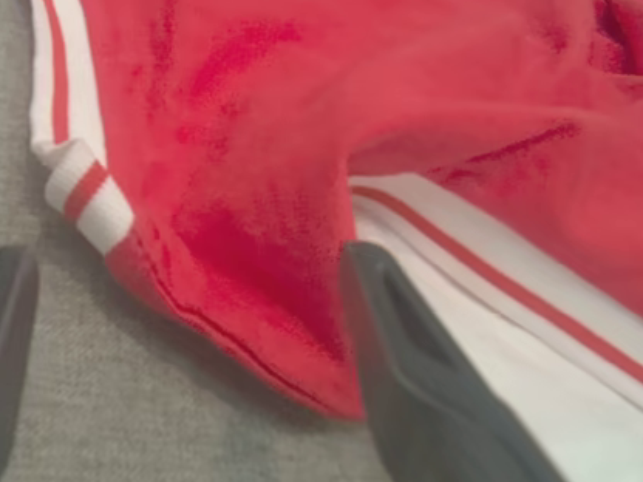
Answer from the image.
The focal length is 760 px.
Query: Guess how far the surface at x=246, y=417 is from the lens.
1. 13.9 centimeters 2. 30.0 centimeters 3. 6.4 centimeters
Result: 1
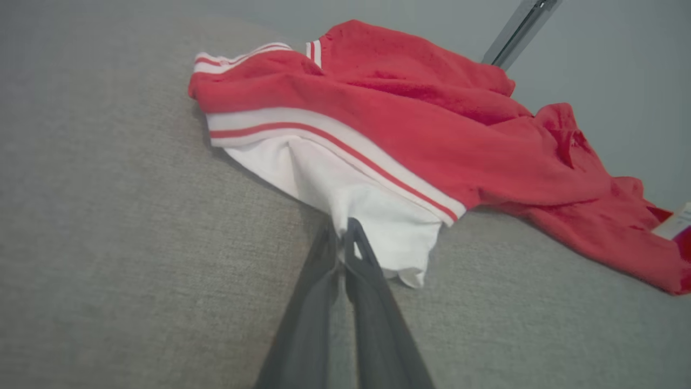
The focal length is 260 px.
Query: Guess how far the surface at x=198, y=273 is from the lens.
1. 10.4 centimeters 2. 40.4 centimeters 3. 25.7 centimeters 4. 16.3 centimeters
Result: 1
